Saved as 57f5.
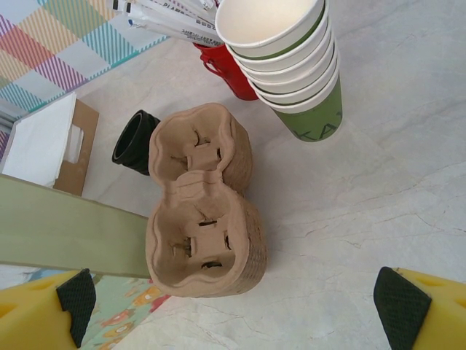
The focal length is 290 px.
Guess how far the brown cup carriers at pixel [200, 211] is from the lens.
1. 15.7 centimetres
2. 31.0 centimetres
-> 2
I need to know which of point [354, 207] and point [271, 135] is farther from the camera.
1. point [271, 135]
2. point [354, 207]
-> 1
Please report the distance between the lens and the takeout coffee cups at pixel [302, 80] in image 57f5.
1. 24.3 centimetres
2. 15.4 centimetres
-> 1
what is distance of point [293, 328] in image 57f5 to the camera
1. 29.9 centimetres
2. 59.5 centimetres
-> 1
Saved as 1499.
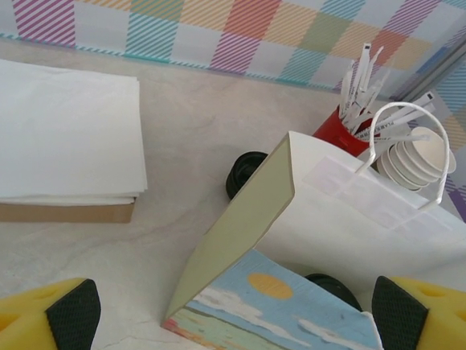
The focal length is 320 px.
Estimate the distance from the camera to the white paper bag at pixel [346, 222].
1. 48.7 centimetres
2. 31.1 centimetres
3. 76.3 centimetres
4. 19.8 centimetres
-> 2
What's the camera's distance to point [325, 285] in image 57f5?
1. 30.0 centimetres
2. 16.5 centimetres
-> 1
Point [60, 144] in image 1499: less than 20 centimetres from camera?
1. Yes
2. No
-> 2
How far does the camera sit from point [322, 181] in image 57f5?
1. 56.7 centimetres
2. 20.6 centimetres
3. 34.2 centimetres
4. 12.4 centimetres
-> 3
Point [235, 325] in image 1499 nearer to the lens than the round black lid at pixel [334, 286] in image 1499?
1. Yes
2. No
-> 1
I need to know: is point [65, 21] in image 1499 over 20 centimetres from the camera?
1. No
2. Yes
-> 2
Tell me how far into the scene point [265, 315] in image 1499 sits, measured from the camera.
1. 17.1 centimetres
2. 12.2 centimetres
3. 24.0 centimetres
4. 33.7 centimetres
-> 3
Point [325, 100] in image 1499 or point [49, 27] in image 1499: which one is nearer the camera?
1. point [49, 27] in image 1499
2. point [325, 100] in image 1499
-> 1
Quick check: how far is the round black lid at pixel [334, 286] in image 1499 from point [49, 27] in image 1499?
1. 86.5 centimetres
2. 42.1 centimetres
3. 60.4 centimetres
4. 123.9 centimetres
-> 3
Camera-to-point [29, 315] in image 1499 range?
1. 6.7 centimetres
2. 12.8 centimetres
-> 1
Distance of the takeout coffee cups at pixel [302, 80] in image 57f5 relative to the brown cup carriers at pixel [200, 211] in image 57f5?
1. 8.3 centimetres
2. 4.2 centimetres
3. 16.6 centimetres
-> 3
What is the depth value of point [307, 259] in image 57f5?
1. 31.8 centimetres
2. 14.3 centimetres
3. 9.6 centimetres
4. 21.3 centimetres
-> 1
